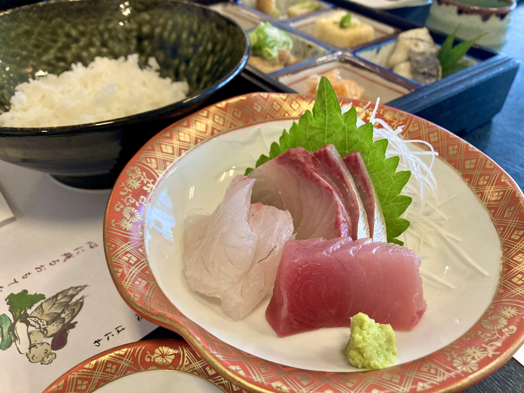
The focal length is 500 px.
true distance the yellowtail sashimi slice seen at (302, 194) to the green leaf garnish seen at (346, 144) (m):
0.032
the green leaf garnish seen at (346, 144) or the red tuna sashimi block seen at (344, 285) farther away:
green leaf garnish
range to the yellowtail sashimi slice seen at (302, 194) (m):
0.215
the white fish sashimi slice seen at (221, 242) camera distance (m):
0.195
camera range to point (459, 98) (m):
0.295
point (22, 183) distance from lens (m):
0.273
measured depth of point (289, 114) (m):
0.262
